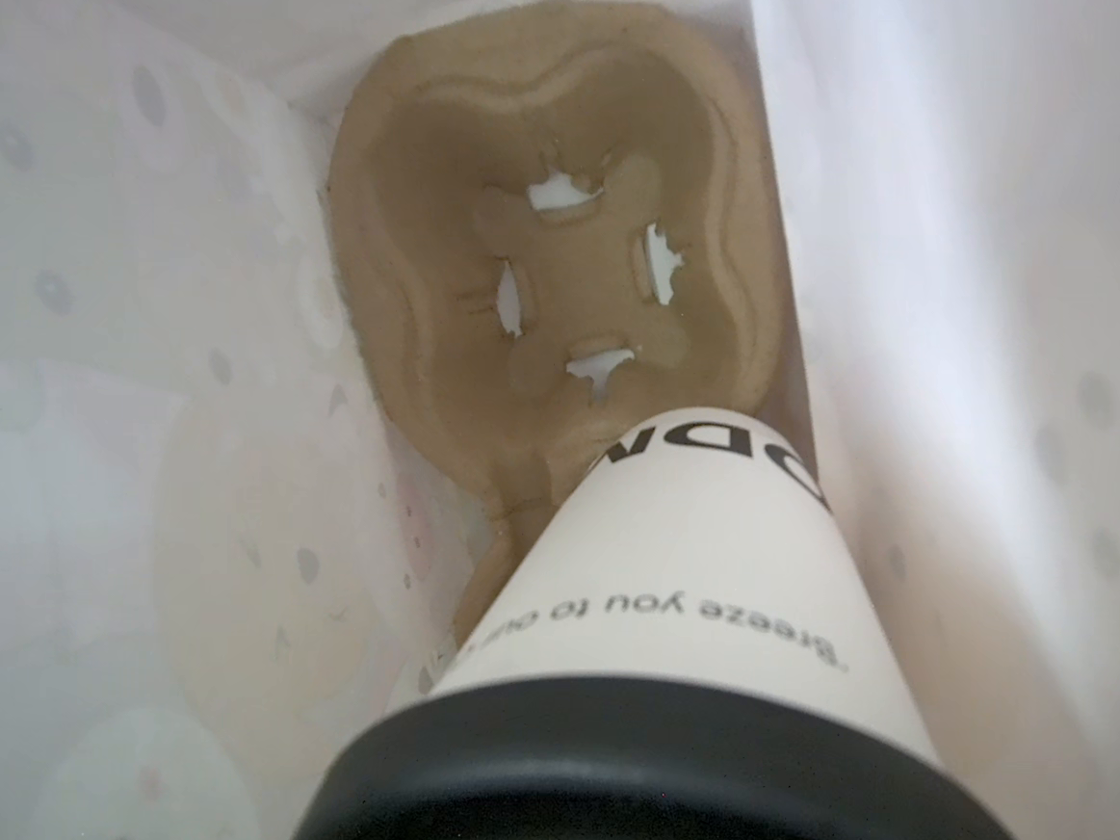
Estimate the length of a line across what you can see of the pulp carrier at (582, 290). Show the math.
Physical span ≈ 11.7 cm
Edge pixels: (363, 357), (780, 231)
Apparent span = √((780 - 363)² + (357 - 231)²) = 436 px
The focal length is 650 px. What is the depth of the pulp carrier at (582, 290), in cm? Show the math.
Depth = focal length · physical span / apparent span = 650 · 11.7 / 436 = 17.4 cm
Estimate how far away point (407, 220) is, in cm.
17.0
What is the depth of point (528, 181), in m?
0.175
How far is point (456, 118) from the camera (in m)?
0.156
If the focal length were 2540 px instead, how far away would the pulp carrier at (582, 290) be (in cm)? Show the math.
Depth = focal length · physical span / apparent span = 2540 · 11.7 / 436 = 68.2 cm
